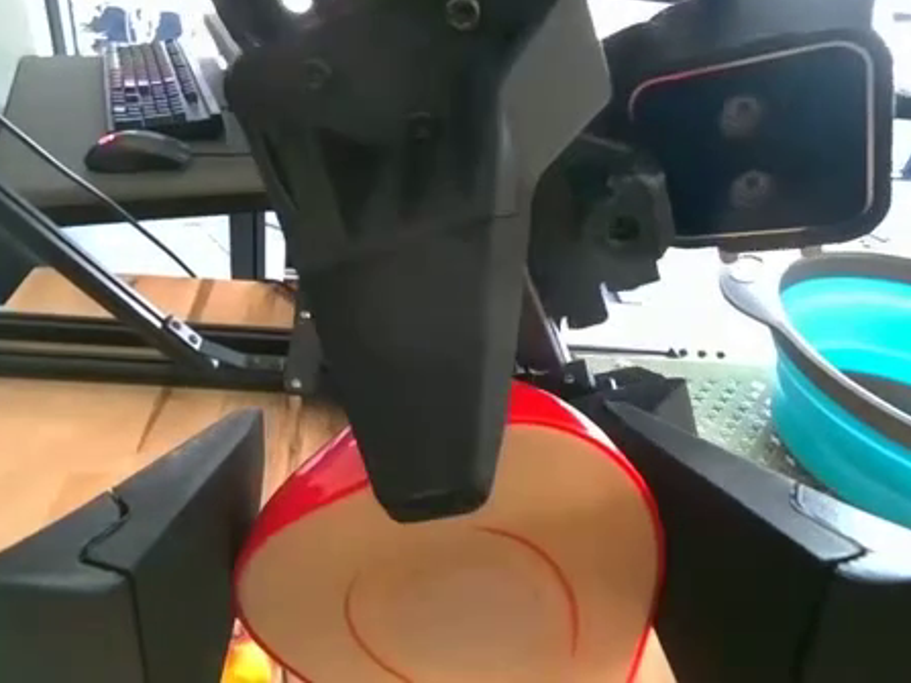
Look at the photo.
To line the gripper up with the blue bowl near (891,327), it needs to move 30.7 cm right.
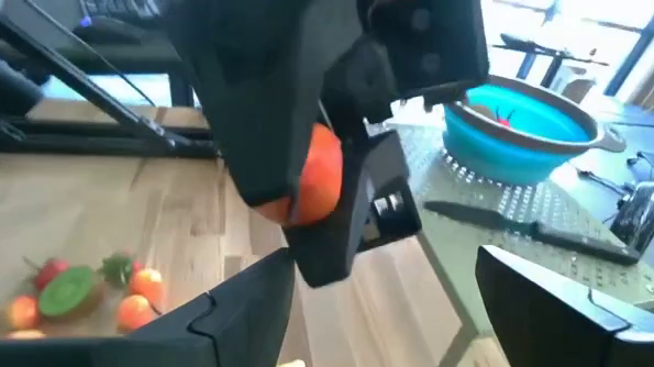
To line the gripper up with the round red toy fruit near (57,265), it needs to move 31.6 cm left.
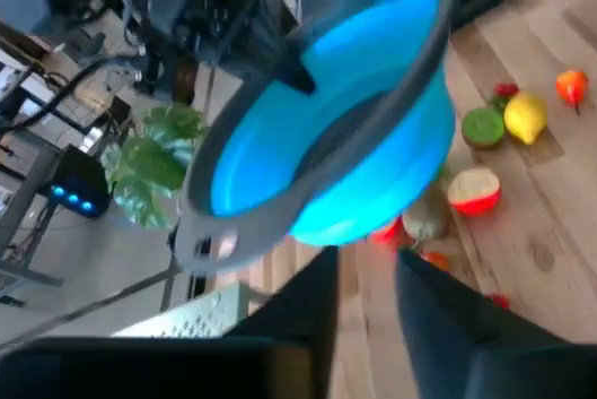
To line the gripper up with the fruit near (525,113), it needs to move 20.2 cm right.
